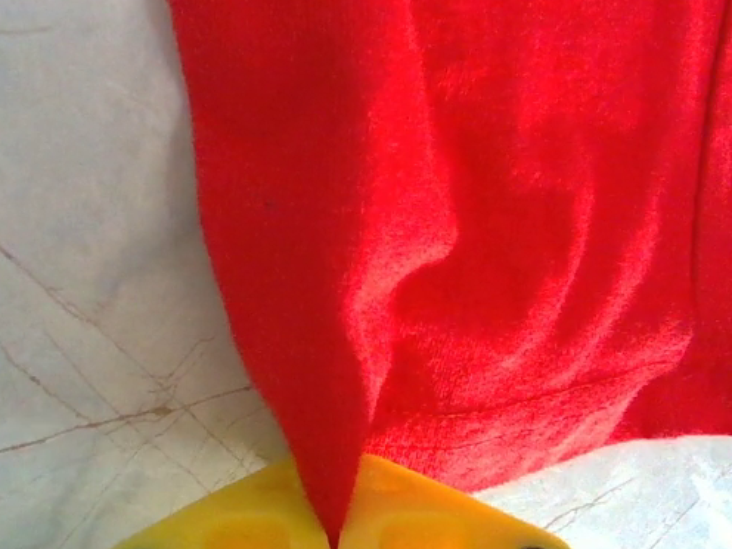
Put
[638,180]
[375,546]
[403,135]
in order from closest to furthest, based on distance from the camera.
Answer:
[375,546], [403,135], [638,180]

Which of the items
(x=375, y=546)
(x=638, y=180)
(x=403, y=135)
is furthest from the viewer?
(x=638, y=180)

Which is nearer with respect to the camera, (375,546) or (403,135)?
(375,546)

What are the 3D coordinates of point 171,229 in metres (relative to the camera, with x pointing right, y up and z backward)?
(-0.026, 0.006, -0.075)

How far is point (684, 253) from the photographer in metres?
0.135

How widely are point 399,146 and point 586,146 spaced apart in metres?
0.046

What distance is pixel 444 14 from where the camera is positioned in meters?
0.090

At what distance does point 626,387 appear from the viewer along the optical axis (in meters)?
0.133

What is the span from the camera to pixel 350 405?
0.083 metres

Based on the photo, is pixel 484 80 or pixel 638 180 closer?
pixel 484 80

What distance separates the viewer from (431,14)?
0.291 feet

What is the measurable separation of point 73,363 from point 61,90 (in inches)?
1.34

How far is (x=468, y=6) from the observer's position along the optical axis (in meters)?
0.091

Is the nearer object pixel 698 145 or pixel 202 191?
pixel 202 191

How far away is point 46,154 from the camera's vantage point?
0.214 ft

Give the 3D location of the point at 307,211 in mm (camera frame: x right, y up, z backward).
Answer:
(-8, 9, -79)

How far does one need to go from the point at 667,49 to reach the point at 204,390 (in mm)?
109

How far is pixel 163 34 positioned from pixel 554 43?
0.068m

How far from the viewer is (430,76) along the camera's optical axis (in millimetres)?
91

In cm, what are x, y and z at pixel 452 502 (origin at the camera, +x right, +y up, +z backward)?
(1.1, -2.9, -7.4)

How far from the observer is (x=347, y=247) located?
0.081 metres

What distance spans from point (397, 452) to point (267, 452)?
0.077ft

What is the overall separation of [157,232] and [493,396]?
0.227 ft
